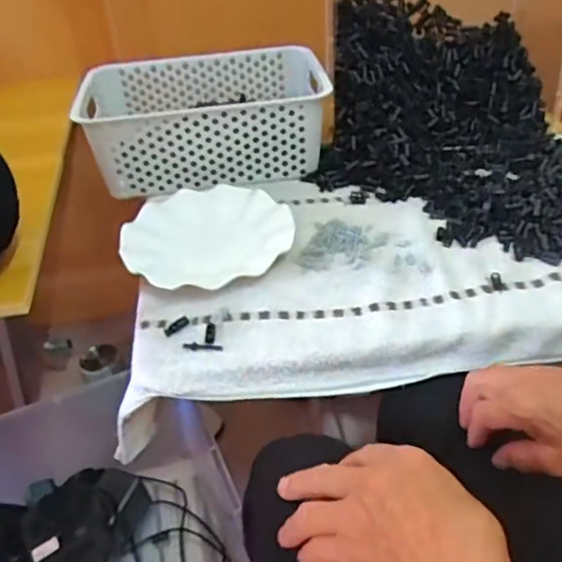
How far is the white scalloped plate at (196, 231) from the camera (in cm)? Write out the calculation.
Endpoints: (119, 250), (295, 226)
True size ≈ 19.7 cm
Apparent size = √((295 - 119)² + (250 - 226)²) = 178 px
Focal length ≈ 570 px
Distance from the camera = focal length · true size / apparent size = 570 · 19.7 / 178 = 63.1 cm
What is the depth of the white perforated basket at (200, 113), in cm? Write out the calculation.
Endpoints: (69, 118), (333, 90)
True size ≈ 35.4 cm
Apparent size = √((333 - 69)² + (118 - 90)²) = 265 px
Distance from the camera = focal length · true size / apparent size = 570 · 35.4 / 265 = 76.1 cm
